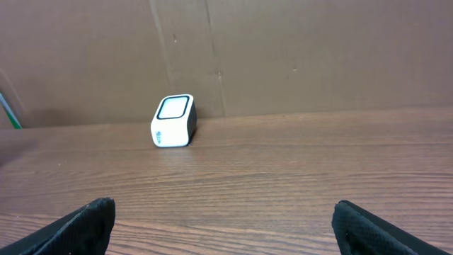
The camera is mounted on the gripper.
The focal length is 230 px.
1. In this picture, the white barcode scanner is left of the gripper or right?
In the photo, the white barcode scanner is found to the left of the gripper.
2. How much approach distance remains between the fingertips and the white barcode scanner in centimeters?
The approach-axis offset between the TCP and the white barcode scanner is 39.9cm.
